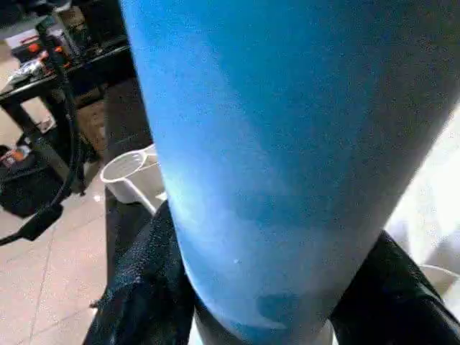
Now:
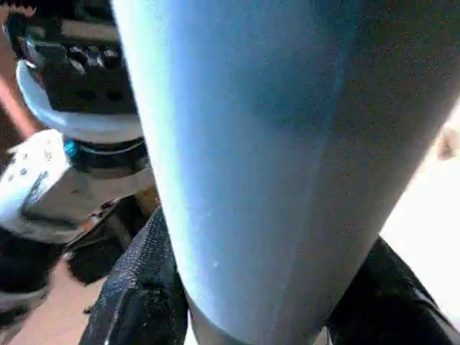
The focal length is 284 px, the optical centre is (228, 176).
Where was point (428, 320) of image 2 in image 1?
on the gripper
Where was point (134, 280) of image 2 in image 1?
on the gripper
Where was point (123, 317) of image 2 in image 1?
on the gripper
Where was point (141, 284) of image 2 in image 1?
on the gripper
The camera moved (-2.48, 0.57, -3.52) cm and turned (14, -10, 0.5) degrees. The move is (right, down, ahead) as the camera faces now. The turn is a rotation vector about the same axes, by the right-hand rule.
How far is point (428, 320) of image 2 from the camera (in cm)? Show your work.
Match in image 1: it moves with the camera, so can't triangulate
Estimated depth ≈ 6.3 cm
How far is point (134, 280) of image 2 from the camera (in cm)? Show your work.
Match in image 1: it moves with the camera, so can't triangulate
Estimated depth ≈ 6.8 cm
